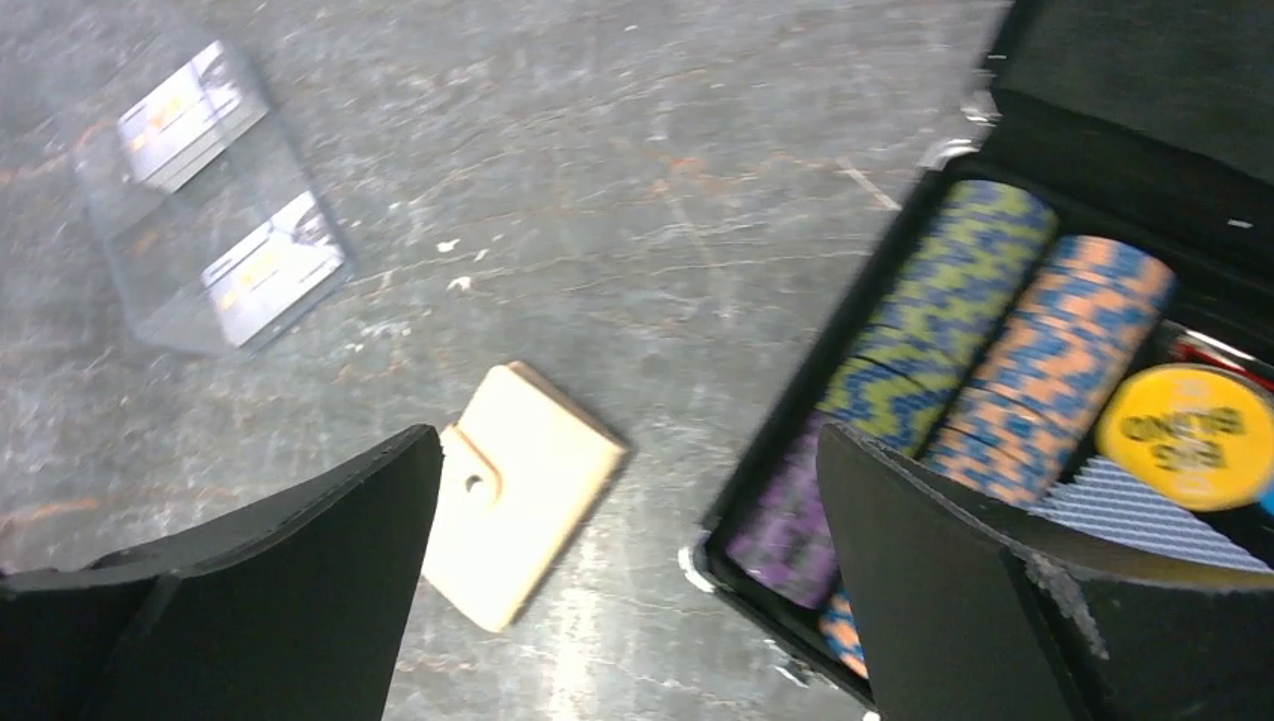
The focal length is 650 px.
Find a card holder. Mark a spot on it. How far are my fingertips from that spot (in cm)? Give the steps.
Where the fingertips would meet: pixel (628, 437), depth ≈ 14.9 cm
Card holder: pixel (532, 458), depth ≈ 30.0 cm
Ahead = object depth - fingertip depth = 30.0 - 14.9 = 15.1 cm
Right of the fingertips ≈ -4.6 cm
Down from the fingertips ≈ 2.7 cm
Straight-line distance = √(ahead² + right² + down²) = √(15.1² + (-4.6)² + 2.7²) = 16.0 cm
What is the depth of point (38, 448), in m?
0.419
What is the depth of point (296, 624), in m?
0.086
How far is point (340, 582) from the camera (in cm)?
9.8
